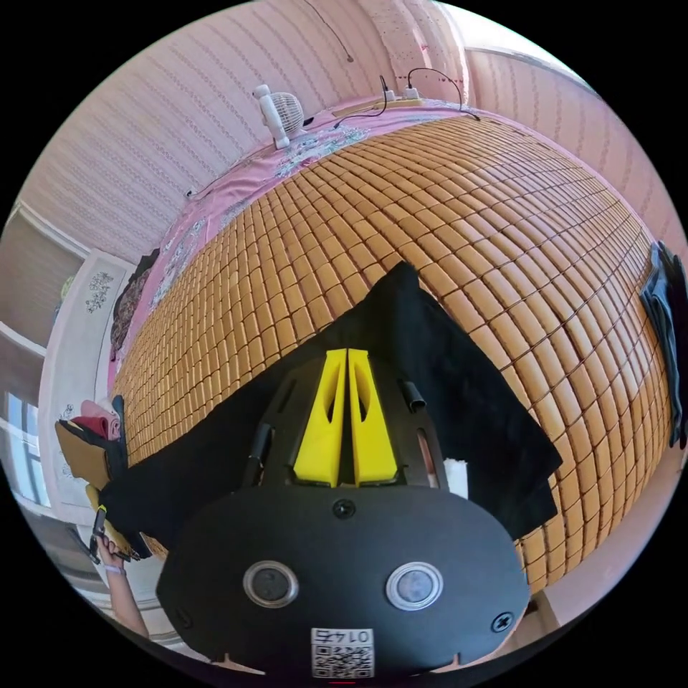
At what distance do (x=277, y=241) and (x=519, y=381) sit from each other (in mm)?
383

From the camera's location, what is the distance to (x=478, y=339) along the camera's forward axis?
15.6 cm

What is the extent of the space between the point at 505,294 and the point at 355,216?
224 millimetres

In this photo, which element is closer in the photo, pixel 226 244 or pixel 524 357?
pixel 524 357

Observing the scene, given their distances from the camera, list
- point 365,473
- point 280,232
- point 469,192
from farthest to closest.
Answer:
point 280,232 > point 469,192 > point 365,473

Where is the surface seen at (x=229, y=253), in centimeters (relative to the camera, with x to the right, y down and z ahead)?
(-25.2, -21.0, 36.4)

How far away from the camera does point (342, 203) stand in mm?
278

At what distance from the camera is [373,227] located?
23.9cm

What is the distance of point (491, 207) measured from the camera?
0.602ft

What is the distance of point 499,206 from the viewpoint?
7.02 inches

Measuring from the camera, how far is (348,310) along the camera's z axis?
0.699 feet

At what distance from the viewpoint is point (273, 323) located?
0.25 m

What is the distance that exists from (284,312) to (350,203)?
0.21 m

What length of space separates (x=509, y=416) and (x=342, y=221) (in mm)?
312

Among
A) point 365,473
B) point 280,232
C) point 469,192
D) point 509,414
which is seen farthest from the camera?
point 280,232

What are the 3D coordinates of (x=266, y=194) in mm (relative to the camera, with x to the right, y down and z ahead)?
(-210, -410, 411)

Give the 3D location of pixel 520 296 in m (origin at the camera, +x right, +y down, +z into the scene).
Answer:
(0.172, -0.053, 0.148)

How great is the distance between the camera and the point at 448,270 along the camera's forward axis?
0.18 m

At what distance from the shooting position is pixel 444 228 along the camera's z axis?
19.9 cm

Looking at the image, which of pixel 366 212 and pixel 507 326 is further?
pixel 366 212

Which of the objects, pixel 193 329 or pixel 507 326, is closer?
pixel 507 326

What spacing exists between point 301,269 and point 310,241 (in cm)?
5.2

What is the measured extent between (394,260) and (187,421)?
0.42 meters
